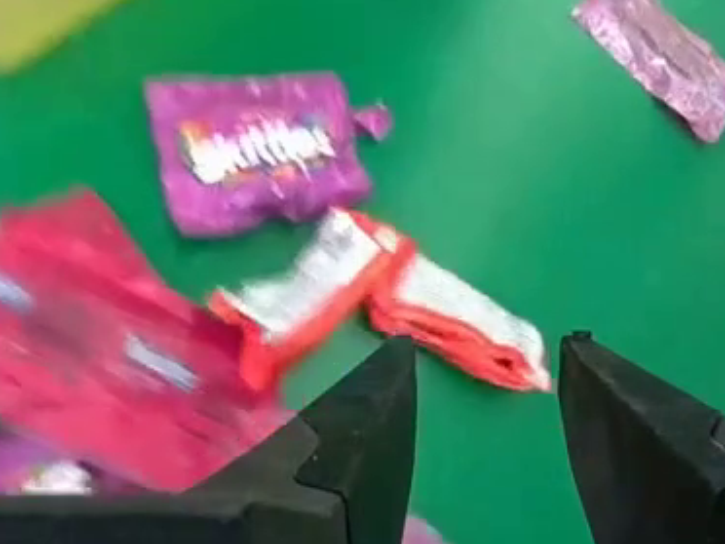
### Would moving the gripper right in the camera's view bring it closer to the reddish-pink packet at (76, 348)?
No.

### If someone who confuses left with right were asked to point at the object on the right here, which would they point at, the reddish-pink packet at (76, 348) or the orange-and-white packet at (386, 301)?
The reddish-pink packet.

